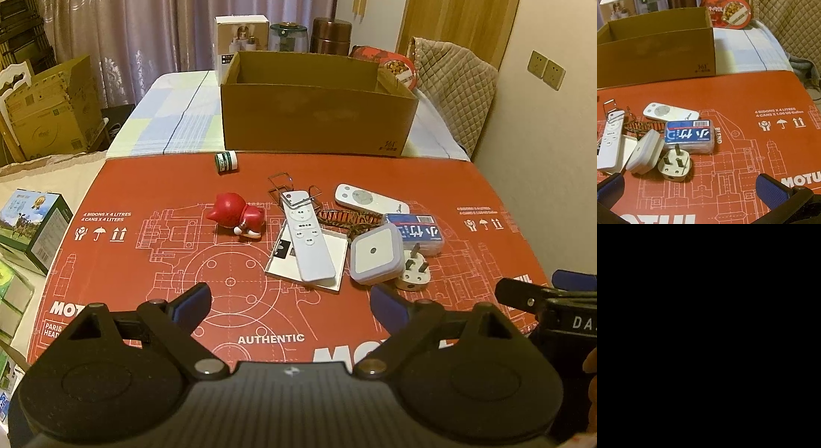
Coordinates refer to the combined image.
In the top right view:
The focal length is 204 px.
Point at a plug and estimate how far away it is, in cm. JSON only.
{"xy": [675, 165], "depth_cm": 30.6}
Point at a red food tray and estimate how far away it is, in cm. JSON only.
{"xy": [728, 11], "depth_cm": 66.2}
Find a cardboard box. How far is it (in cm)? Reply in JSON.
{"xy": [652, 58], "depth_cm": 44.9}
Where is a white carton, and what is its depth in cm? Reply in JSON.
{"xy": [617, 7], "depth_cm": 62.5}
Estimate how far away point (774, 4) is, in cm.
67.7
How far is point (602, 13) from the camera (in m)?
0.63
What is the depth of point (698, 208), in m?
0.27
